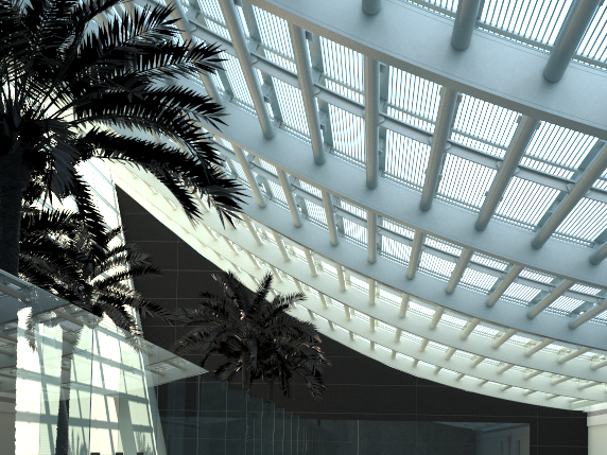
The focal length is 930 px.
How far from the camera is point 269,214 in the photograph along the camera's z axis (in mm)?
21984

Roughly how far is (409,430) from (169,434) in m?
26.4

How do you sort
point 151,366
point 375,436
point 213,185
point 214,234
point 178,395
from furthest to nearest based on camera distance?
point 375,436 → point 214,234 → point 178,395 → point 151,366 → point 213,185

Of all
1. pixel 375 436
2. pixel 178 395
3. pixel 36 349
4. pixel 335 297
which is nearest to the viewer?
pixel 36 349

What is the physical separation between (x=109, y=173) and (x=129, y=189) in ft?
3.71

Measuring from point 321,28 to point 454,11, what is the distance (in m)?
1.34

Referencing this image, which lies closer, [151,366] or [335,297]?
[151,366]

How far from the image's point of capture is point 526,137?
10989mm

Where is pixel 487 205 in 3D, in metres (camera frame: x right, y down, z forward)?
(2.71, -0.31, 13.95)

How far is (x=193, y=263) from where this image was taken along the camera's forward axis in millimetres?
41217

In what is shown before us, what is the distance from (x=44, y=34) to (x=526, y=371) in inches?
1017

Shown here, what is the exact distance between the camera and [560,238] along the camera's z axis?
1532 cm

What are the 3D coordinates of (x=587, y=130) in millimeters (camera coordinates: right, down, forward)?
(2800, -927, 9465)

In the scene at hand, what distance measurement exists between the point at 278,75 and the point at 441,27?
12.5 ft

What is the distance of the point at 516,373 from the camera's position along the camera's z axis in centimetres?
3258

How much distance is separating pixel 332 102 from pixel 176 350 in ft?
55.3

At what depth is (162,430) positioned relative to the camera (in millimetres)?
12104

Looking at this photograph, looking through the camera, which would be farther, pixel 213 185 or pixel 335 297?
pixel 335 297

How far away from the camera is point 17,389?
720 centimetres

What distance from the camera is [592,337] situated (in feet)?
68.1

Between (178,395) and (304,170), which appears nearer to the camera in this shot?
(178,395)

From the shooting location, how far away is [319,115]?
1444cm

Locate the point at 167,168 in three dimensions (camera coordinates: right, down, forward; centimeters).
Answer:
(-144, -61, 1006)
